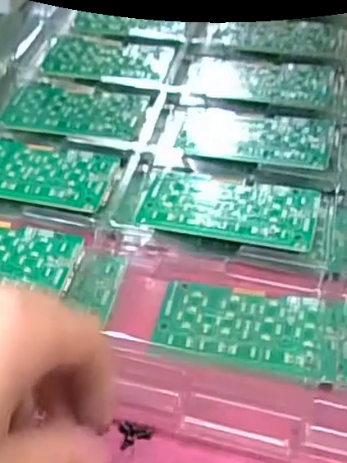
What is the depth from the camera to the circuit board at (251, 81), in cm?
44.8
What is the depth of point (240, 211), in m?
0.353
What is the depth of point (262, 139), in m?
0.399
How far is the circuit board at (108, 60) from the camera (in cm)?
47.6
